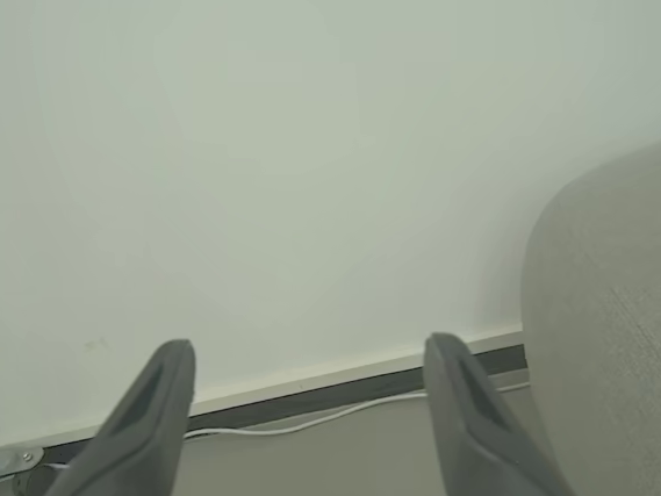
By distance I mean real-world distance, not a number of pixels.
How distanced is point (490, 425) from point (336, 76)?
569 mm

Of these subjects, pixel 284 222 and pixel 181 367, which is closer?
pixel 181 367

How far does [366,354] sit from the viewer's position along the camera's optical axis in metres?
0.808

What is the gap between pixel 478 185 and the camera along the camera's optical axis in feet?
2.221

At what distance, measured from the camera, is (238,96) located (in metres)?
0.628

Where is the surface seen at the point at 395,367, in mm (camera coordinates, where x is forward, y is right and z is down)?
(801, 91, 169)

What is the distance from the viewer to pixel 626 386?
1.090 feet

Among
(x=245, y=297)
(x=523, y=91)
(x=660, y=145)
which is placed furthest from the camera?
(x=245, y=297)

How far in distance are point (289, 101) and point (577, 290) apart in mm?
360

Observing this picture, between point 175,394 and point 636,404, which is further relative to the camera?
point 636,404

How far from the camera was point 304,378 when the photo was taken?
827mm

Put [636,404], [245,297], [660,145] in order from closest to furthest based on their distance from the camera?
1. [636,404]
2. [660,145]
3. [245,297]

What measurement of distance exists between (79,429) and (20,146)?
471 mm

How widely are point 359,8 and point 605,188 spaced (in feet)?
0.950

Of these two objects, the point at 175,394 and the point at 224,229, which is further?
the point at 224,229

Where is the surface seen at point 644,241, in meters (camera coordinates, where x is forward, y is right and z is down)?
(0.389, 0.207, -0.004)

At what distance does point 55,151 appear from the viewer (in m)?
0.659

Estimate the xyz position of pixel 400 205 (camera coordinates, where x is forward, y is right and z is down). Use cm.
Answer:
(69.0, 8.1, -5.0)

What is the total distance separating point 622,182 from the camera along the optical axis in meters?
0.462

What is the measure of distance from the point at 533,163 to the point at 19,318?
70.3cm

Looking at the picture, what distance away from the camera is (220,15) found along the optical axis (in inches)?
23.14

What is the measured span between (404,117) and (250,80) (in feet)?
0.555

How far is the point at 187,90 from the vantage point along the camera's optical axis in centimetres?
62.4
